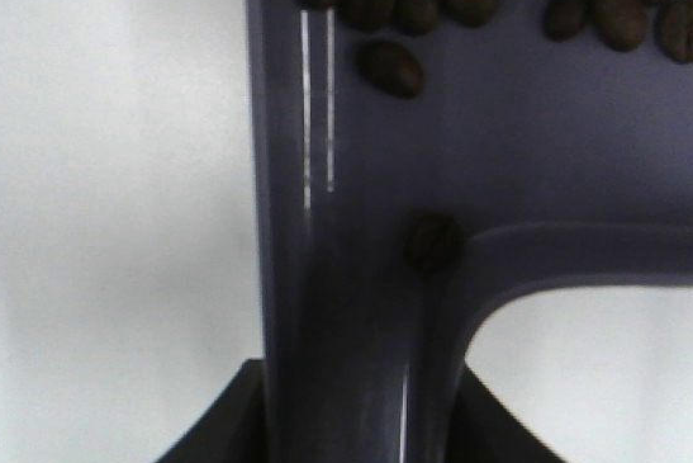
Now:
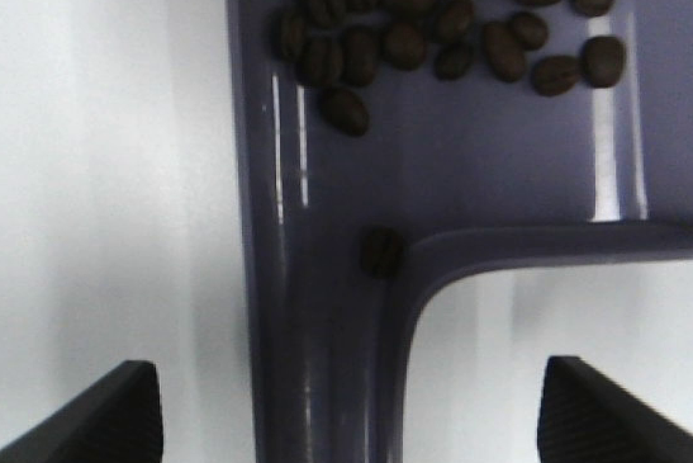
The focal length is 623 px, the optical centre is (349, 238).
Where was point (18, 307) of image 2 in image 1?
[89, 34]
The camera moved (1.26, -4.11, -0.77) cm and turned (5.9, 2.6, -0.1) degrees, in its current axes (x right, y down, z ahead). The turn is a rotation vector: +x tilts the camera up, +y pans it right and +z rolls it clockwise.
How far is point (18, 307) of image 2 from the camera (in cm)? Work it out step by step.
In image 1: (89, 34)
Lens distortion: small
Without the rotation = (89, 34) rotated by (-5.9, -2.6, 0.1) degrees = (63, 99)
Parallax in y = 99 - 307 = -208 px
Pixels from centre = 99 - 238 = -139 px
Depth = (focal length · move down - pixels from centre · move ahead) / parallax = (623 · (-4.11) - (-139) · (-0.77)) / (-208) = (-2560.53 - 107.03) / (-208) = -2667.56 / (-208) = 12.8 cm
